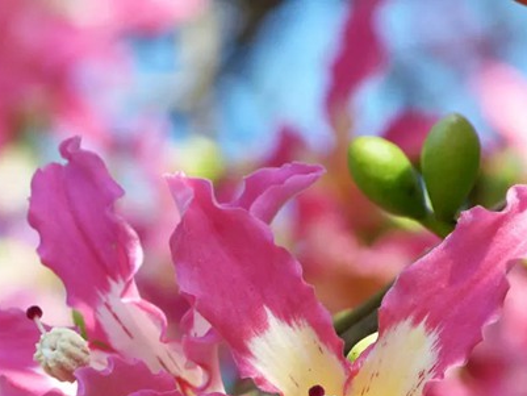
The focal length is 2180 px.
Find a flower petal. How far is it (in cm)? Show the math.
Location: (101, 259)
Edge pixels: (51, 165), (193, 386)
Apparent span = √((193 - 51)² + (386 - 165)²) = 263 px
Physical span ≈ 5.5 cm
Depth = focal length × physical span / apparent span = 2180 × 5.5 / 263 = 45.6 cm
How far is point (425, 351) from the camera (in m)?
0.431
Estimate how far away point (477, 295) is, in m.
0.424
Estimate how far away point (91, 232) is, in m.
0.461
